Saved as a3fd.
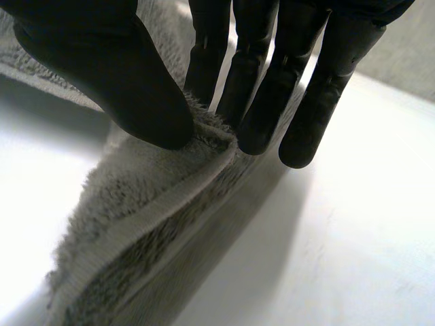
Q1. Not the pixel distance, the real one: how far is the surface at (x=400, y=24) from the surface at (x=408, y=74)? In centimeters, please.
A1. 9.9 cm

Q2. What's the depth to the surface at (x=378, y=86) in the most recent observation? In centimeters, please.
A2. 52.0 cm

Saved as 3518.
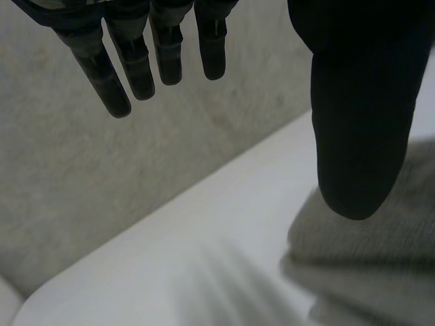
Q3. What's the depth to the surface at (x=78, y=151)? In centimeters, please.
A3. 58.6 cm

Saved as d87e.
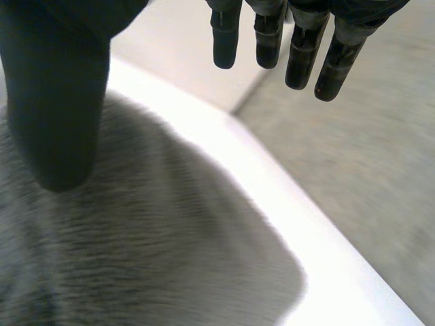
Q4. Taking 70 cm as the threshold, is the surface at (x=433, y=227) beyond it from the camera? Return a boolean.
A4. false

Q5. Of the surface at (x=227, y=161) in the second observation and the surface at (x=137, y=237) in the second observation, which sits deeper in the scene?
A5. the surface at (x=227, y=161) in the second observation

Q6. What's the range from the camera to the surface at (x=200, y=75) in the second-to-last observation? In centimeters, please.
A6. 65.8 cm

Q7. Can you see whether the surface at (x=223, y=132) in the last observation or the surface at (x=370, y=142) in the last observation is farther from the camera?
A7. the surface at (x=223, y=132) in the last observation

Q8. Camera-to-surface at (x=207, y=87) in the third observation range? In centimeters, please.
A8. 79.8 cm

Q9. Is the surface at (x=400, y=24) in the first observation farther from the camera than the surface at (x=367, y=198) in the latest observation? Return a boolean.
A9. false

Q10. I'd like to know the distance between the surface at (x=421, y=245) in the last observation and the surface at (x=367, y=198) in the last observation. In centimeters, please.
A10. 12.7 cm

